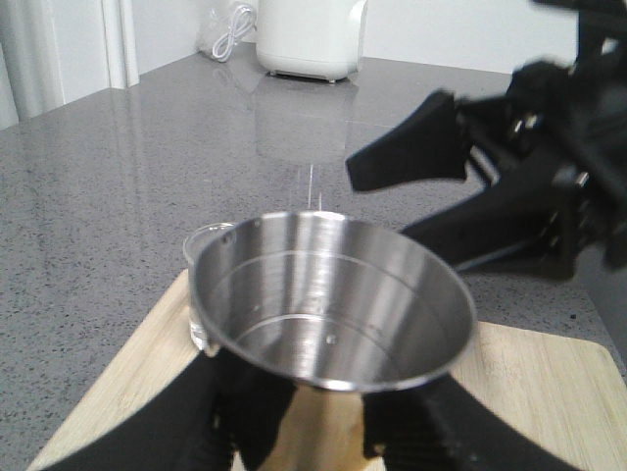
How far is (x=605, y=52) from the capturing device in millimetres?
213

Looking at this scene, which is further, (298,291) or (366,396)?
(298,291)

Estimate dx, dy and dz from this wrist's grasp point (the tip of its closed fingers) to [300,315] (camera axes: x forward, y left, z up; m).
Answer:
(0.001, 0.003, 0.009)

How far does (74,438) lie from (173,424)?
0.181 meters

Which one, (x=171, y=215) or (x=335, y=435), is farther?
(x=171, y=215)

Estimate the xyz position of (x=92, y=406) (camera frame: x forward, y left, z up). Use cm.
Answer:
(23.1, 10.5, -9.0)

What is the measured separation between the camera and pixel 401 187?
53.7 cm

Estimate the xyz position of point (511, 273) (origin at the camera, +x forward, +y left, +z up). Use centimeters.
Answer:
(20.8, -8.5, -2.5)

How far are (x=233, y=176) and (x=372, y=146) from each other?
0.908 ft

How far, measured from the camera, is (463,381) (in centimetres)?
26.9

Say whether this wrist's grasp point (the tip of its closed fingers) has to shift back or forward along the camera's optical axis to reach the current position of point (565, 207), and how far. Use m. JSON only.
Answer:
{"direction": "forward", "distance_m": 0.072}

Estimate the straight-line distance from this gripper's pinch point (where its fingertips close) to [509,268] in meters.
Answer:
0.124

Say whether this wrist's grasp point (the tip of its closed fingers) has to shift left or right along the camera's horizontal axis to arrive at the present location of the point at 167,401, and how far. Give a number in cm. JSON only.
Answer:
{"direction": "left", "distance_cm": 2.3}

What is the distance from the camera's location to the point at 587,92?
0.214 meters

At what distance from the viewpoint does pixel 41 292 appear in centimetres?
32.5

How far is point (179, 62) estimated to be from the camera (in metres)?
0.982

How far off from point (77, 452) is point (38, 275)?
32.2 centimetres

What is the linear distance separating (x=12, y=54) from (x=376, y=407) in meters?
0.681

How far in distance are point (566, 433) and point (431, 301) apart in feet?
0.670

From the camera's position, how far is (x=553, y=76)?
22.7cm

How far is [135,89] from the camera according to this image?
77.5cm

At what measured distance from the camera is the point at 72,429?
220mm

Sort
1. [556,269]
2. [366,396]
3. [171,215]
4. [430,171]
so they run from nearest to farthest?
[366,396] < [556,269] < [430,171] < [171,215]

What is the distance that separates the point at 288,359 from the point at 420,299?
3.6 centimetres

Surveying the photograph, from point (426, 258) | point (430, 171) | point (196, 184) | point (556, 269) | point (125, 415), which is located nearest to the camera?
point (426, 258)

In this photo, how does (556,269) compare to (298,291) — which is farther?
(556,269)

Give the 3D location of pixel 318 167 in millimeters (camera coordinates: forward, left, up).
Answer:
(566, -6, 57)
